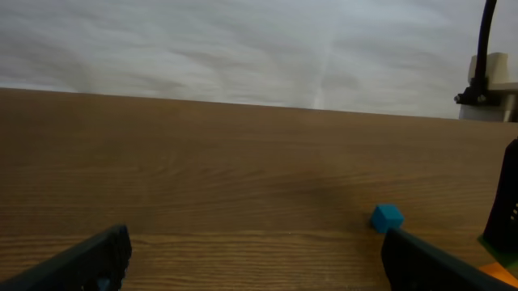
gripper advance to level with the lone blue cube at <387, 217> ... 19.9 centimetres.
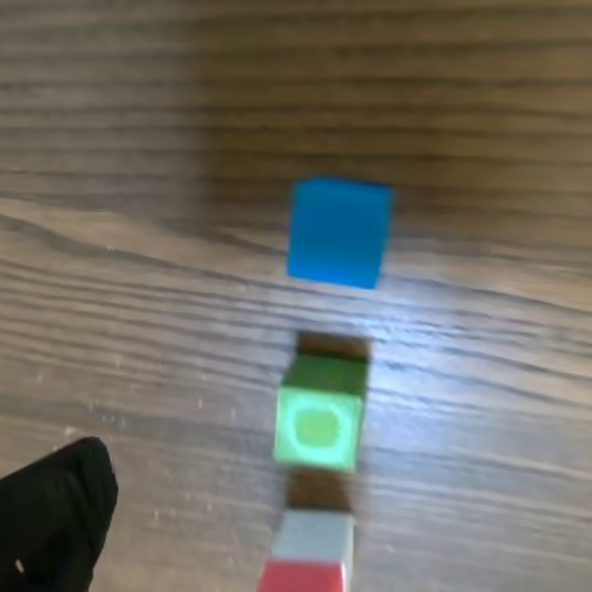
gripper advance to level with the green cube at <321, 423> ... 5.4 centimetres.
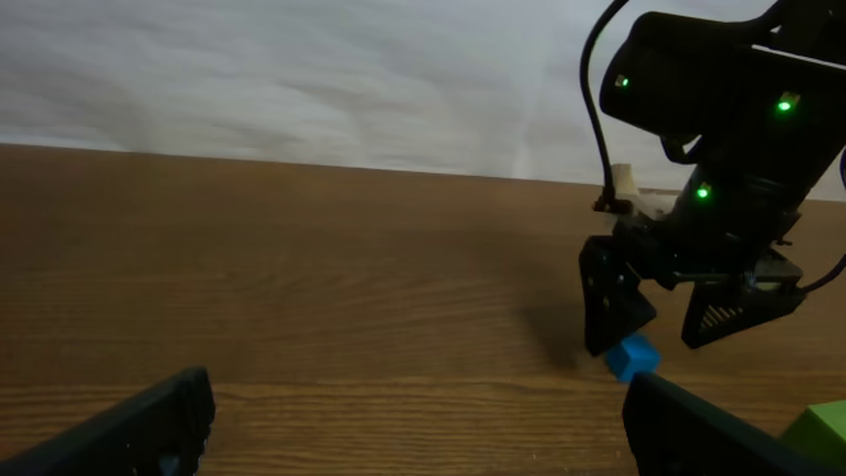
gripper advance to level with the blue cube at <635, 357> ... 19.8 centimetres.
